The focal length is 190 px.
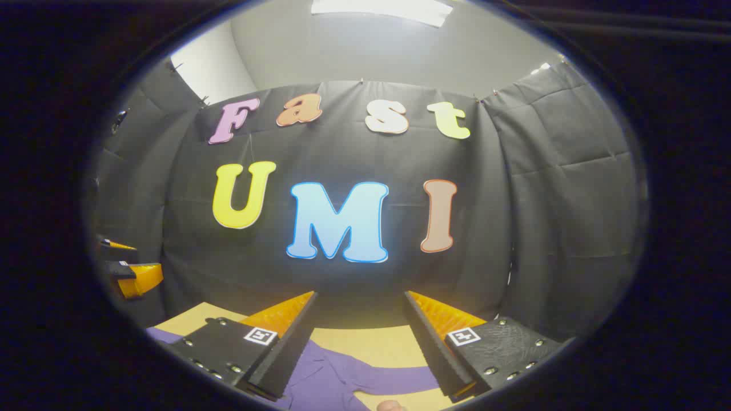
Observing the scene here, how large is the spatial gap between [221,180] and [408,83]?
124.1 cm

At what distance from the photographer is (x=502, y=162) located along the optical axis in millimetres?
713

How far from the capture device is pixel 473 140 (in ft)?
2.516

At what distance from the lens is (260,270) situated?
1.885ft

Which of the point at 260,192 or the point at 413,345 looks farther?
the point at 260,192

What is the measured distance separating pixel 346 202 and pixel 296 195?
18.7 centimetres

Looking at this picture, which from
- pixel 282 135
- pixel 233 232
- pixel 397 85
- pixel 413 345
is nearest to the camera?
pixel 413 345

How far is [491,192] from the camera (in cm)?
69.5

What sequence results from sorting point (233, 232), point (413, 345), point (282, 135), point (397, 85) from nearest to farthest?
point (413, 345), point (233, 232), point (282, 135), point (397, 85)

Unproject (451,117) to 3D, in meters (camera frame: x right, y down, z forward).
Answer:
(0.451, -0.555, 0.782)

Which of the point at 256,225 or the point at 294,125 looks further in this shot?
the point at 294,125

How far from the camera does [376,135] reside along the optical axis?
2.348 feet

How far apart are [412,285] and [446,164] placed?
592 millimetres

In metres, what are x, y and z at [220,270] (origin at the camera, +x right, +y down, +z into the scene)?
(-0.608, 0.287, 0.545)

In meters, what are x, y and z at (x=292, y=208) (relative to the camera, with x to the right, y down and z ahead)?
(-0.267, -0.006, 0.626)

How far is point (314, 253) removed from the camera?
60.4cm

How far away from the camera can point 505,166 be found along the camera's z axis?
0.707 meters

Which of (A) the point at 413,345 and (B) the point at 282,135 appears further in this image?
(B) the point at 282,135

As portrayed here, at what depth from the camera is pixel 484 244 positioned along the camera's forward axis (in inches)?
26.00

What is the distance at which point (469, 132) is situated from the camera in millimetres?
774

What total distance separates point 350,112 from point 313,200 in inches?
19.45

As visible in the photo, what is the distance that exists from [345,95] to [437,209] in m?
0.774

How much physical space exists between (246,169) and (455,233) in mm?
913
